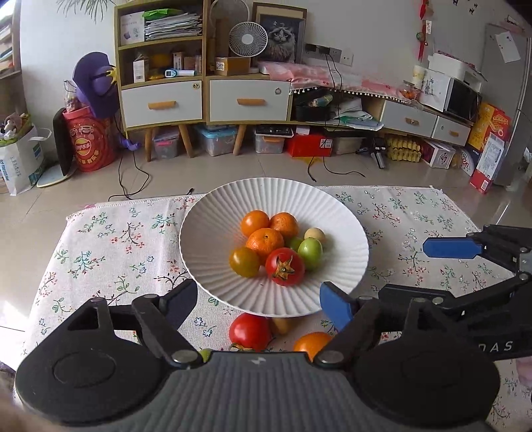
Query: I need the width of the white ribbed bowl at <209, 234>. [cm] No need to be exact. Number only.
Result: 20
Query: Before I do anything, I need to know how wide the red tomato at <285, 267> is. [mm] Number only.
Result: 39
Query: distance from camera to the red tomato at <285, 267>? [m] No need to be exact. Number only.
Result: 0.22
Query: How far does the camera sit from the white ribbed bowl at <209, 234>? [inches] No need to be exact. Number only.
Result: 11
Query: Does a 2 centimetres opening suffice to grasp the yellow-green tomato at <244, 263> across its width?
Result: no
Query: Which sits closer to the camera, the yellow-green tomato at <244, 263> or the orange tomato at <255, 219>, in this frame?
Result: yellow-green tomato
